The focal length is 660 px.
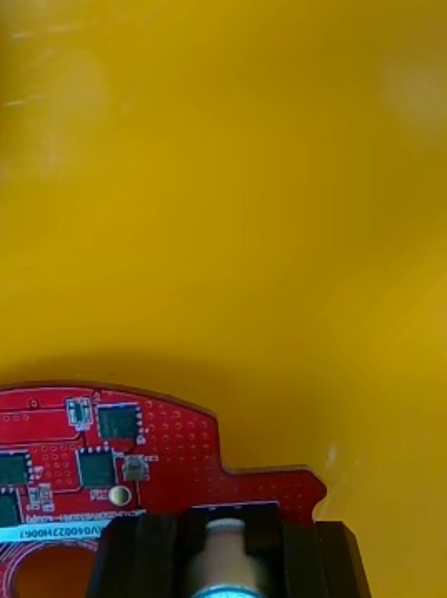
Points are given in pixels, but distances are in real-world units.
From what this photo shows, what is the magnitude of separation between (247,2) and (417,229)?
46mm

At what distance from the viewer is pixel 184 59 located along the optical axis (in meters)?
0.09

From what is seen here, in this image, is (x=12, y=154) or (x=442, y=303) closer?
(x=12, y=154)

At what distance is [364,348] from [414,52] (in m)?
0.05

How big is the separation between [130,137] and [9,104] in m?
0.02

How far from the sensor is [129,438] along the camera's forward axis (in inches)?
4.22

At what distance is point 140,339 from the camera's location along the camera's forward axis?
0.369ft

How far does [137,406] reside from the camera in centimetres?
10.5

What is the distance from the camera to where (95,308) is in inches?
4.29

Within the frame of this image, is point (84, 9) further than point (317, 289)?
No

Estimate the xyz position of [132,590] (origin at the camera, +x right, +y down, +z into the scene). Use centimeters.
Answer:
(-1.2, 3.9, 9.1)

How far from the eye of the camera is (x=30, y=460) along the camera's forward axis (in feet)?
0.35

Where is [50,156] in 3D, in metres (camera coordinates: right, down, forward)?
(-0.026, -0.021, 0.097)

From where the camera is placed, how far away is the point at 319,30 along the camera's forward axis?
0.09 m

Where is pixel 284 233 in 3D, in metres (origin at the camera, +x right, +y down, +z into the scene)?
(0.010, -0.011, 0.107)

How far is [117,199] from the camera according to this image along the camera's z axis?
10.1 cm

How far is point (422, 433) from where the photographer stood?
0.13 meters

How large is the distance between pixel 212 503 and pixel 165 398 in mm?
20

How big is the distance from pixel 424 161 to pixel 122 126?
0.158ft

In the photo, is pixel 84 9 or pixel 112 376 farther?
pixel 112 376
